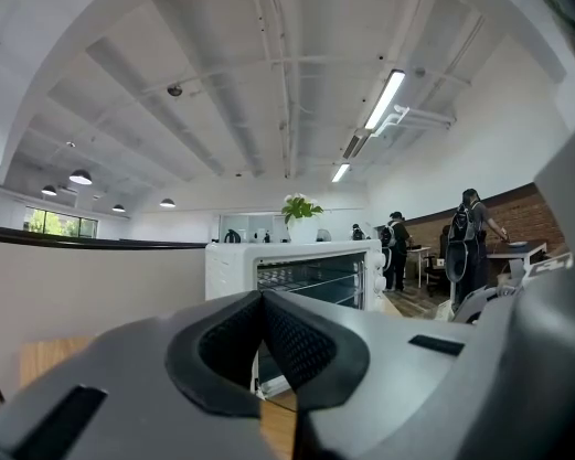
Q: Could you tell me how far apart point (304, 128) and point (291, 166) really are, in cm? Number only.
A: 163.8
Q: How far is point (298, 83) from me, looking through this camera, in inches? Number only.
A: 80.3
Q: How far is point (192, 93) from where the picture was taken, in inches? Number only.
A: 71.0
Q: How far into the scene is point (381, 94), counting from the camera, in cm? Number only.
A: 175.2
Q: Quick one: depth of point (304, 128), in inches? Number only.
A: 133.5
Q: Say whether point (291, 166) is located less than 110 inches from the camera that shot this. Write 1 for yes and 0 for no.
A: 0
